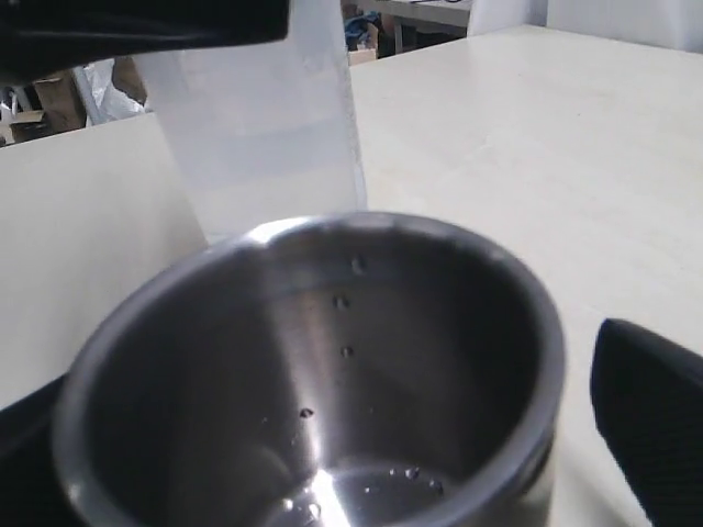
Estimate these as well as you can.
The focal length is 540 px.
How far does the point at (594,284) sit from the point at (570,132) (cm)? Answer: 17.2 centimeters
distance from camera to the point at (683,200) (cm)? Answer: 27.2 centimeters
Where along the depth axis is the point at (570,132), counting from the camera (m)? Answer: 0.362 meters
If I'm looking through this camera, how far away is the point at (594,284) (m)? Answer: 0.223 meters
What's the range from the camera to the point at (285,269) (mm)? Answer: 103 millimeters
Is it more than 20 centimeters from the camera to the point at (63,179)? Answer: Yes
